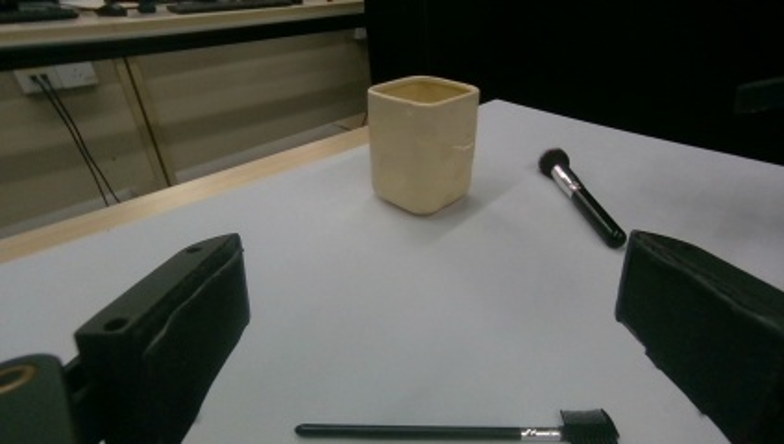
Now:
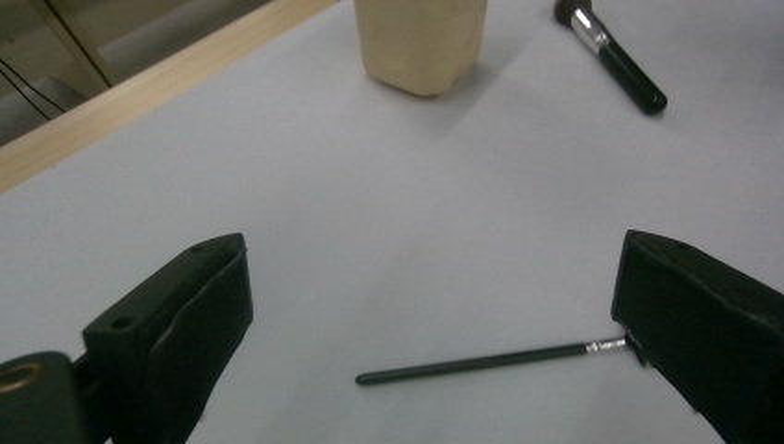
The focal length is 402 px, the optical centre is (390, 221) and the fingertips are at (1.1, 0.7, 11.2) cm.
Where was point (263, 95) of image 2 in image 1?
[288, 200]
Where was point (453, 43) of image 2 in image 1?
[441, 172]
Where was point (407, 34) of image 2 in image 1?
[404, 161]
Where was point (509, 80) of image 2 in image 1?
[493, 210]
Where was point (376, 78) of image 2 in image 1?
[381, 198]
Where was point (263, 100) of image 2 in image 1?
[286, 203]
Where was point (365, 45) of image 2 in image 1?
[374, 170]
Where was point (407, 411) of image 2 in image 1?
out of view
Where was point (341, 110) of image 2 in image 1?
[347, 217]
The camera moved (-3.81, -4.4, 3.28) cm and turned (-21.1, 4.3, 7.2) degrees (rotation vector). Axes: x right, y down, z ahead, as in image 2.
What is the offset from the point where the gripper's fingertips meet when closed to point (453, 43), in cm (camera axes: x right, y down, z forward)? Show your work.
In image 1: (441, 172)
Lens distortion: small
Without the rotation = (441, 172) rotated by (21.1, -4.3, -7.2) degrees = (397, 3)
Shift in x = 397 - 453 = -56 px
Pixels from centre = 397 - 390 = 7 px
Depth = (focal length * move right - pixels from centre * move ahead) / shift = (402 * (-3.81) - 7 * 3.28) / (-56) = (-1531.62 - 22.96) / (-56) = -1554.58 / (-56) = 27.8 cm
Right of the camera = (x - centre x) * depth / focal length = (453 - 390) * 27.8 / 402 = 4.4 cm
Down from the camera = (y - centre y) * depth / focal length = (43 - 221) * 27.8 / 402 = -12.3 cm
Offset = (right, down, depth) - fingertips = (4.4, -12.3, 27.8) - (1.1, 0.7, 11.2) = (3.3, -13.0, 16.6) cm
Would closing now pinch that exact spot? no
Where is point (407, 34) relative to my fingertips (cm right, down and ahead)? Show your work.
In image 1: (404, 161)
Lens distortion: small
Without the rotation = (404, 161) rotated by (21.1, -4.3, -7.2) degrees = (354, -7)
Shift in x = 354 - 407 = -53 px
Pixels from centre = 354 - 390 = -36 px
Depth = (focal length * move right - pixels from centre * move ahead) / shift = (402 * (-3.81) - (-36) * 3.28) / (-53) = (-1531.62 - (-118.08)) / (-53) = -1413.54 / (-53) = 26.7 cm
Right of the camera = (x - centre x) * depth / focal length = (407 - 390) * 26.7 / 402 = 1.1 cm
Down from the camera = (y - centre y) * depth / focal length = (34 - 221) * 26.7 / 402 = -12.4 cm
Offset = (right, down, depth) - fingertips = (1.1, -12.4, 26.7) - (1.1, 0.7, 11.2) = (0.0, -13.1, 15.5) cm
Would closing now pinch that exact spot? no
